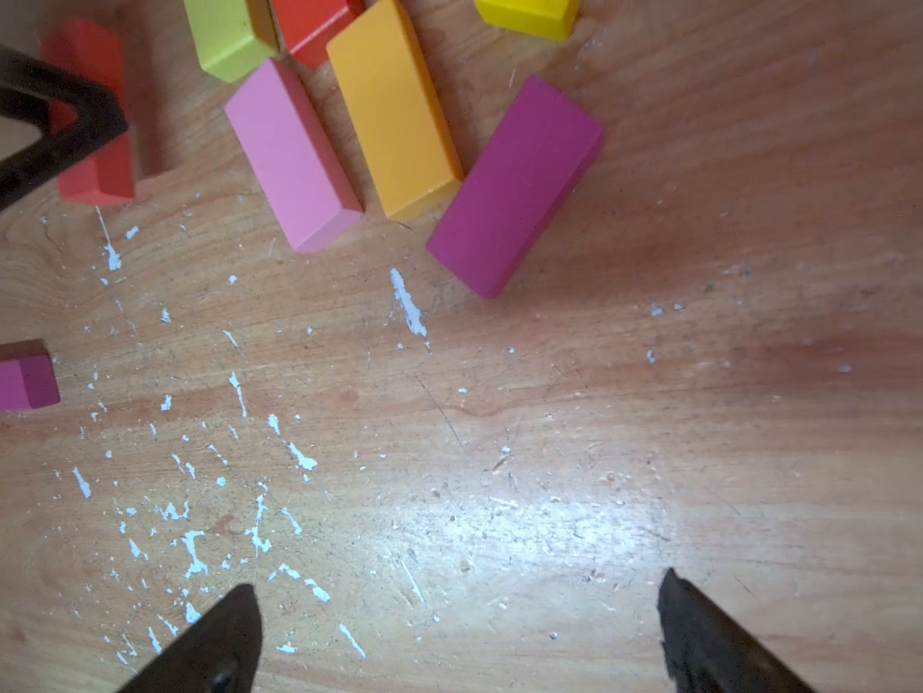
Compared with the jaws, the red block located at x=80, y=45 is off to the left.
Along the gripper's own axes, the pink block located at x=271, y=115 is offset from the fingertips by 7 centimetres left, 10 centimetres up and 12 centimetres forward.
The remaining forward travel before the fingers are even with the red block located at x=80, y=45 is 15 centimetres.
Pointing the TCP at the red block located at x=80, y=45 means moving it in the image up.
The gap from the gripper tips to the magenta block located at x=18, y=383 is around 31 centimetres.
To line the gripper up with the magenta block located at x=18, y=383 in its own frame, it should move 27 centimetres left and 3 centimetres down.
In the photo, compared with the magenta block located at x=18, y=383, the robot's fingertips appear lower.
